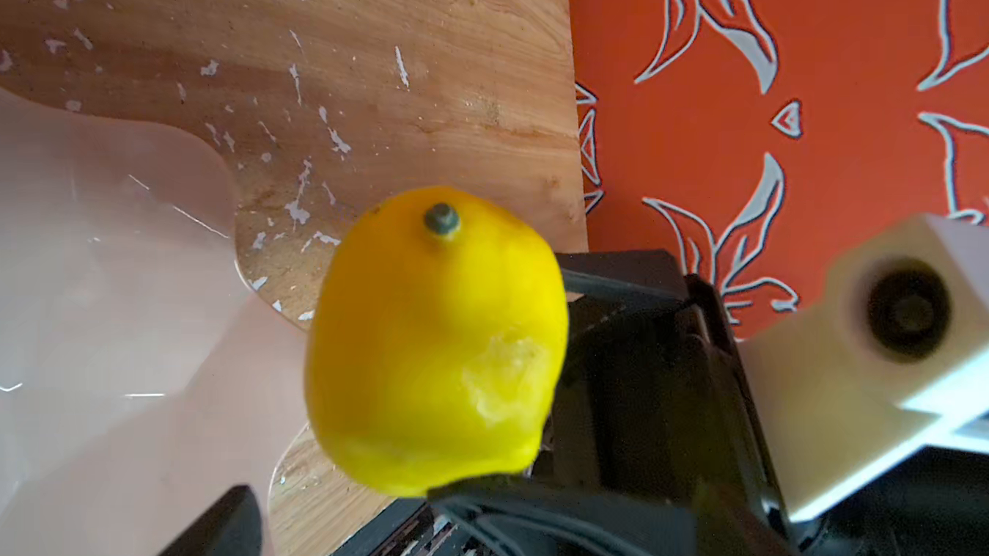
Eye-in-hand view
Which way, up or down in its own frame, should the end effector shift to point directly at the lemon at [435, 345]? Move the gripper up.
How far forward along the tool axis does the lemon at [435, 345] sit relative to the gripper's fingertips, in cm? About 1.5cm along the axis.
